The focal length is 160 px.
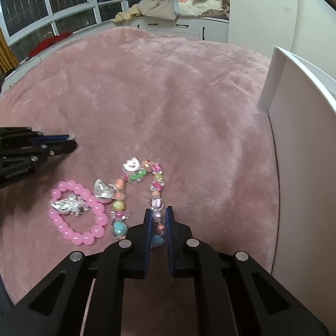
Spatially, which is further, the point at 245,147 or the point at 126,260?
the point at 245,147

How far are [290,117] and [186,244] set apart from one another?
0.14m

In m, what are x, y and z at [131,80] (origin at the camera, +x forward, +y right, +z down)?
(0.241, -0.062, -0.152)

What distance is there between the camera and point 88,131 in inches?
7.45

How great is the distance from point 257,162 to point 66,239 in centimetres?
20.6

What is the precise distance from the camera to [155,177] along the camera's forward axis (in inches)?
5.79

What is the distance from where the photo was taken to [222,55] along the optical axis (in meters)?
0.28

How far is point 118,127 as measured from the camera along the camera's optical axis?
18.7 cm

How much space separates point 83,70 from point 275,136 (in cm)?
39.7

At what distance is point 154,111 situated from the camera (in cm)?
19.5

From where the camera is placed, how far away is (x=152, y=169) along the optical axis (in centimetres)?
15.2

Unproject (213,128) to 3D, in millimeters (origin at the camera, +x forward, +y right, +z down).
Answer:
(169, 51, -44)

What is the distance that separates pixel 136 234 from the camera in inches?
3.50

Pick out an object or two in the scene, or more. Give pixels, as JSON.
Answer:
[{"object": "multicoloured beaded bracelet", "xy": [134, 176]}, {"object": "white board", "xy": [315, 155]}]

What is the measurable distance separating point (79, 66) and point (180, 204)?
1.307 feet

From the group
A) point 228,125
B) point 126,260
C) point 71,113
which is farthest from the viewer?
point 71,113

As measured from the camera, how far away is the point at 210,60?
0.26 metres

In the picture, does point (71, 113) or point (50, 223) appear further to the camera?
point (71, 113)
